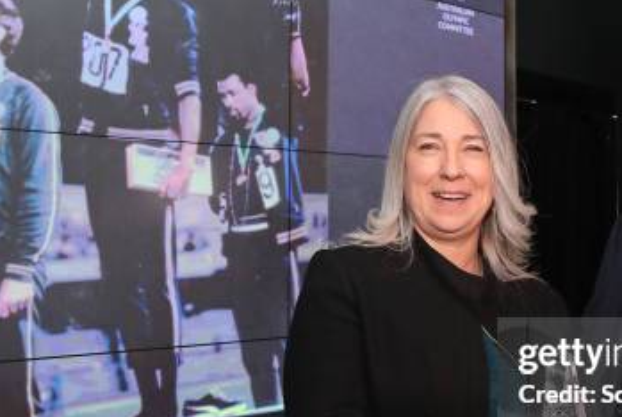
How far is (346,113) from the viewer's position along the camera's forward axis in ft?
13.2

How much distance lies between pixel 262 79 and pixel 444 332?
6.95 feet

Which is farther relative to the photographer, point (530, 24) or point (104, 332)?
point (530, 24)

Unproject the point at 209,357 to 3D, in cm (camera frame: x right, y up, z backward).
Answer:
(-39, -58, -351)

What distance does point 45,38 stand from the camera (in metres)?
3.14

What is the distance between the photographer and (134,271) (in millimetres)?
3310

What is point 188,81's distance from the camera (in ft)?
11.5

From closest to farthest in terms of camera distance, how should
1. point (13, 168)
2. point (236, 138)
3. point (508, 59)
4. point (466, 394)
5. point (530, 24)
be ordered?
point (466, 394), point (13, 168), point (236, 138), point (508, 59), point (530, 24)

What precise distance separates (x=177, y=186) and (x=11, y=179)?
2.05 ft

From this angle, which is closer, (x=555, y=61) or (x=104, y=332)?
(x=104, y=332)

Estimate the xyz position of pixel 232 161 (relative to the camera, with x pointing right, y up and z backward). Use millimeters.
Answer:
(-308, 186, -3601)

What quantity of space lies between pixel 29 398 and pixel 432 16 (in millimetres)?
2635

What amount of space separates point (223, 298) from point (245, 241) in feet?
0.80

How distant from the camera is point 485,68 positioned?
4.72m

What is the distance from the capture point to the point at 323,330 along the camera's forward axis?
71.2 inches

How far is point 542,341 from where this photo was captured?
1491 mm

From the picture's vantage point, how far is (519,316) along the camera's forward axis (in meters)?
1.88

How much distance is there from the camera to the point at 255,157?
3.68m

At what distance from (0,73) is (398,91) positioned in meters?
1.89

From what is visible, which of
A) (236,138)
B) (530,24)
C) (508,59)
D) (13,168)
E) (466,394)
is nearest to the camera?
(466,394)

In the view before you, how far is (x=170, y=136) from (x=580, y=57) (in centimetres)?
362

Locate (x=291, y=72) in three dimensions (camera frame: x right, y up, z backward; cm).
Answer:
(-8, 58, -383)

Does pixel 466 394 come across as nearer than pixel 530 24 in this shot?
Yes
